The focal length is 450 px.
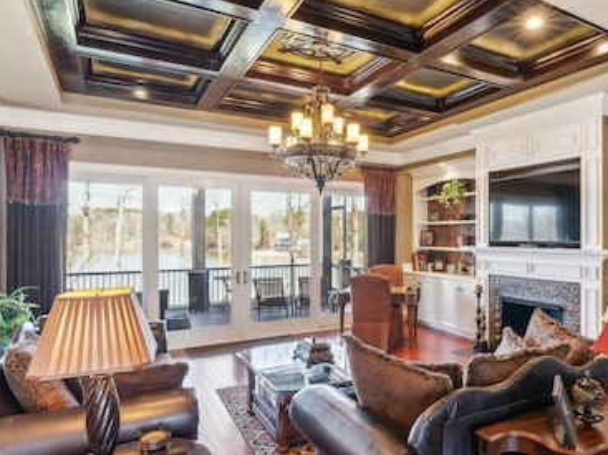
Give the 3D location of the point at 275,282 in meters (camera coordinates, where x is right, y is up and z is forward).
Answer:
(-0.36, -0.82, 6.88)

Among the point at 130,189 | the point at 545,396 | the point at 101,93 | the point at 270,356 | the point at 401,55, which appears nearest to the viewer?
the point at 545,396

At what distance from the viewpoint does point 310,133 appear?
3.81 metres

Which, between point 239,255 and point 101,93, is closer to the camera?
point 101,93

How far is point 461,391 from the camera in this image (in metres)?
1.65

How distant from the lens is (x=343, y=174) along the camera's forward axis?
284 inches

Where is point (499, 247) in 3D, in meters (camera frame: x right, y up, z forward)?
(2.44, -0.25, 5.25)

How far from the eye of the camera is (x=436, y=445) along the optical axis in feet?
5.33

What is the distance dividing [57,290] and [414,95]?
454 cm

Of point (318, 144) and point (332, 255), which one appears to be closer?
point (318, 144)

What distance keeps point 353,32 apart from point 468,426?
2.74 m

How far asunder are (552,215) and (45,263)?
5.63m

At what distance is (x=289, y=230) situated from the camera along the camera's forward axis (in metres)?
6.94

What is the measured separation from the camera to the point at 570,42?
3.33 meters

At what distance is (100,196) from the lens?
20.1 feet

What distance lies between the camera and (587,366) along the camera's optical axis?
192cm

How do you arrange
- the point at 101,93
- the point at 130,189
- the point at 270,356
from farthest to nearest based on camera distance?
the point at 130,189
the point at 101,93
the point at 270,356

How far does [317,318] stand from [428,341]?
180 centimetres

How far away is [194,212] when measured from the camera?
648 cm

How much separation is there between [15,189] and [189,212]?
1.79m

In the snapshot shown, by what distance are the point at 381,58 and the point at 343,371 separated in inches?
105

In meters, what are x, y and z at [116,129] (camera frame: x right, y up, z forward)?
(-2.16, 1.16, 6.00)

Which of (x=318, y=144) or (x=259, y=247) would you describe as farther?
(x=259, y=247)
